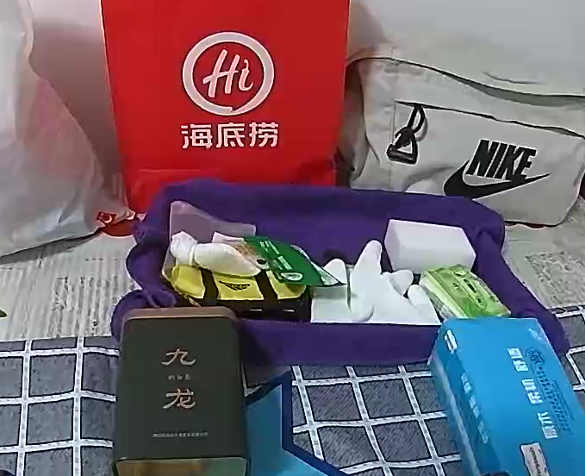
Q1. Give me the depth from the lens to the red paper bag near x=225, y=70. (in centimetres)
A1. 48.2 centimetres

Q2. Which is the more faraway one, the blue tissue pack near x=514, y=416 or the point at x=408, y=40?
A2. the point at x=408, y=40

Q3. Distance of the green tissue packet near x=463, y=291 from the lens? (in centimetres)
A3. 44.1 centimetres

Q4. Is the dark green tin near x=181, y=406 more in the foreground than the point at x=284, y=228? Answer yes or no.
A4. yes

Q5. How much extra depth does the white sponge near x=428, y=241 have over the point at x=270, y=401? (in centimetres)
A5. 12.7 centimetres

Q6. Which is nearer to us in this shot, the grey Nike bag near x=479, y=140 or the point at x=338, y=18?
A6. the point at x=338, y=18

